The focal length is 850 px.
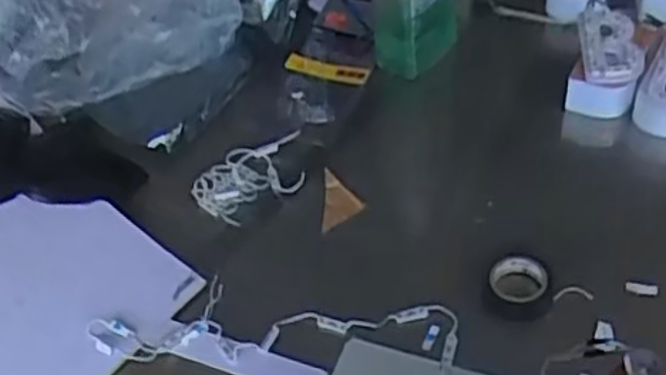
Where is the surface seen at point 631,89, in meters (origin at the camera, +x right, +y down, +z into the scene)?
(0.304, -0.100, 0.885)

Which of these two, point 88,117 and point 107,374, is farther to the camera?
point 88,117

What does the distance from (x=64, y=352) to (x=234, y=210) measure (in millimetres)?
212

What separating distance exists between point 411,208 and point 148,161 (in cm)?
27.3

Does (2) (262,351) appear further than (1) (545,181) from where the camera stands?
No

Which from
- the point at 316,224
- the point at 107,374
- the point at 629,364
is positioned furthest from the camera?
the point at 316,224

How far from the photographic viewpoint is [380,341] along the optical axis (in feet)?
2.39

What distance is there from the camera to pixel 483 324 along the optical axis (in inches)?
28.78

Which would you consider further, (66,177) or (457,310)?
(66,177)

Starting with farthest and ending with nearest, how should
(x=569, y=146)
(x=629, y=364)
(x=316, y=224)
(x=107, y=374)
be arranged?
(x=569, y=146) → (x=316, y=224) → (x=107, y=374) → (x=629, y=364)

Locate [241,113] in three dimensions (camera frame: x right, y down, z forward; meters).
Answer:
(-0.096, -0.077, 0.894)

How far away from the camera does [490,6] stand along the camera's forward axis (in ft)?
3.50

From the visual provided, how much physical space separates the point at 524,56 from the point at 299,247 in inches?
15.17

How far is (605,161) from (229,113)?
0.40 m

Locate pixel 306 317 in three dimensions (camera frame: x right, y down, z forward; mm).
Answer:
(-23, 114, 747)

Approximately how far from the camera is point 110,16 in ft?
3.01

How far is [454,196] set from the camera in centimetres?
86.9

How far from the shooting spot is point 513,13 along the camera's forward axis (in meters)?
1.03

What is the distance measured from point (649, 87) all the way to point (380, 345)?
391mm

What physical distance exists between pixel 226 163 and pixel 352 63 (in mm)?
192

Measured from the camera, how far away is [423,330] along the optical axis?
2.396ft

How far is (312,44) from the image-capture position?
97.5 cm

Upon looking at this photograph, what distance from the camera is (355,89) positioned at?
37.87 inches
